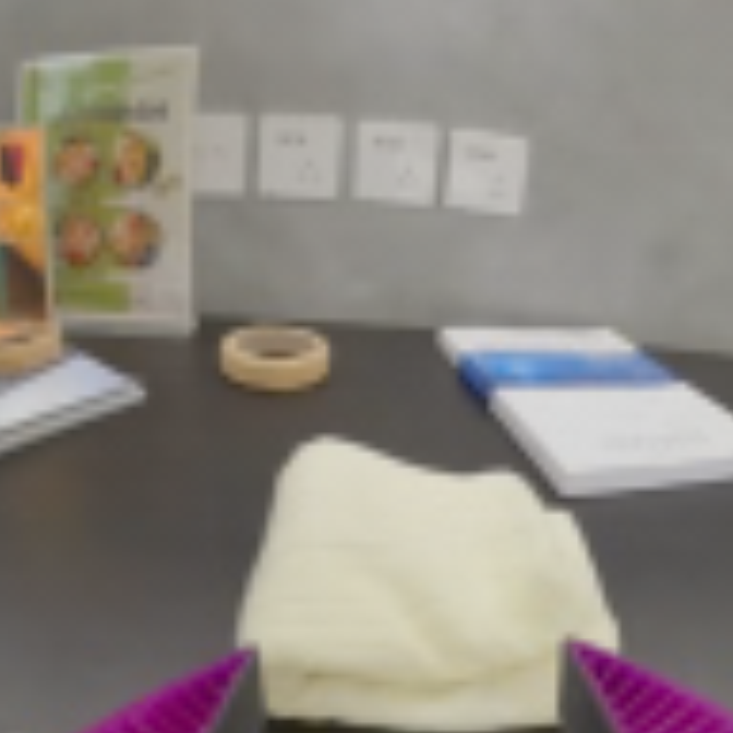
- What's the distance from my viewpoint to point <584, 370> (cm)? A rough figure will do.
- Approximately 64 cm.
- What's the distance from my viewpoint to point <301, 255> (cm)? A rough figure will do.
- Approximately 75 cm.
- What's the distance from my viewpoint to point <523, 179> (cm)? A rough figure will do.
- Approximately 72 cm.
